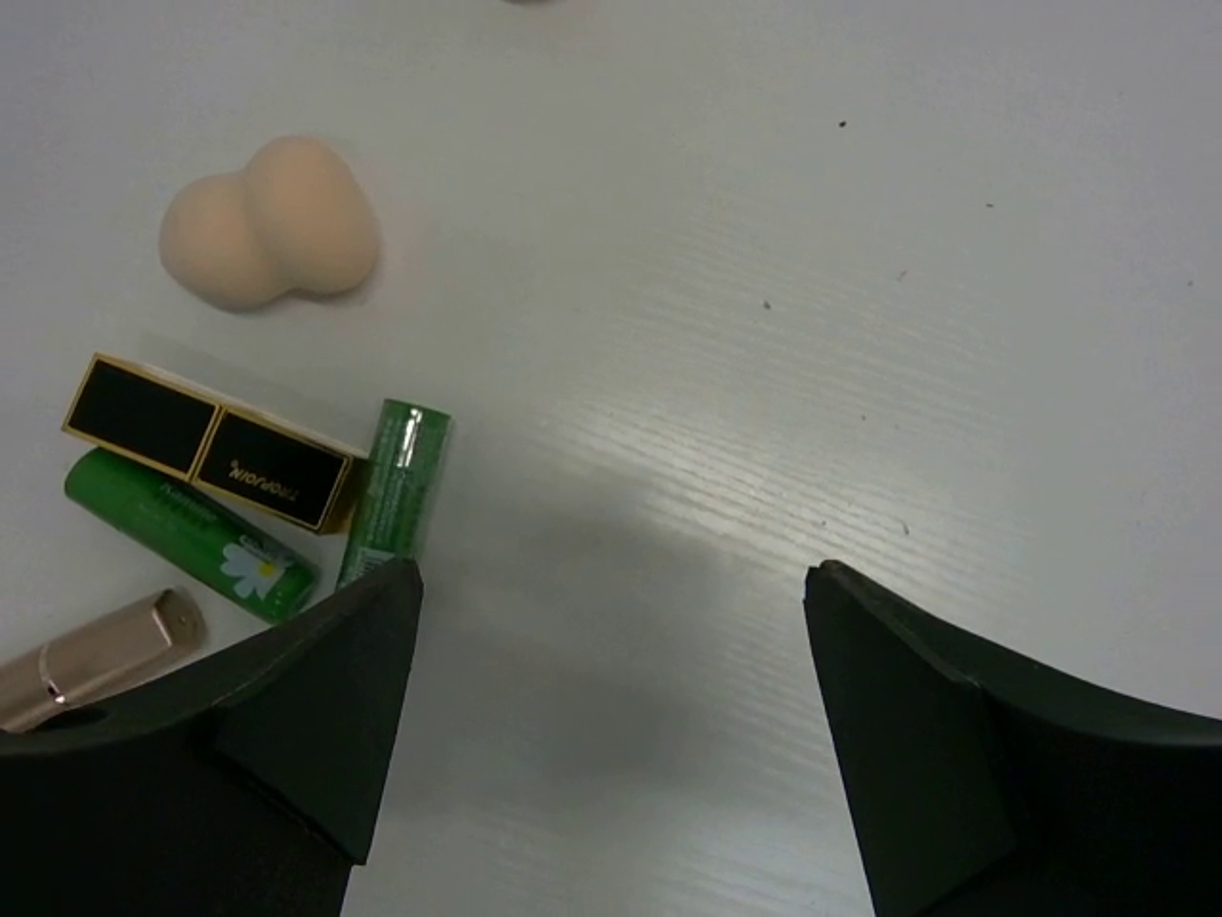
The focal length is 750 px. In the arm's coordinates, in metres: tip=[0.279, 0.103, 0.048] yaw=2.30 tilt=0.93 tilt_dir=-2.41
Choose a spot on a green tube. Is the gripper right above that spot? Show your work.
Green tube: pixel (163, 514)
Going straight down, the gripper lands at: (614, 562)
Offset right in the picture ≈ -0.119 m
Offset up in the picture ≈ 0.014 m
Picture right, in the arm's axes = (cos(yaw), sin(yaw)) = (cos(2.30), sin(2.30)) = (-0.666, 0.746)
Picture up, in the arm's axes = (-sin(yaw), cos(yaw)) = (-0.746, -0.666)
Move = offset right × picture right + offset up × picture up = -0.119 × (-0.666, 0.746) + 0.014 × (-0.746, -0.666) = (0.069, -0.098) m
New position = tip + move = (0.279, 0.103) + (0.069, -0.098) = (0.348, 0.005) m
Distance to move = √(0.069² + (-0.098)²) = 0.120 m
Lined up (within 0.02 m)? 0.120 ≥ 0.02, so no
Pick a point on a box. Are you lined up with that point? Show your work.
Box: pixel (138, 411)
Going straight down, the gripper lands at: (614, 562)
Offset right in the picture ≈ -0.123 m
Offset up in the picture ≈ 0.041 m
Picture right, in the arm's axes = (cos(yaw), sin(yaw)) = (cos(2.30), sin(2.30)) = (-0.666, 0.746)
Picture up, in the arm's axes = (-sin(yaw), cos(yaw)) = (-0.746, -0.666)
Move = offset right × picture right + offset up × picture up = -0.123 × (-0.666, 0.746) + 0.041 × (-0.746, -0.666) = (0.051, -0.119) m
New position = tip + move = (0.279, 0.103) + (0.051, -0.119) = (0.330, -0.016) m
Distance to move = √(0.051² + (-0.119)²) = 0.129 m
Lined up (within 0.02 m)? 0.129 ≥ 0.02, so no
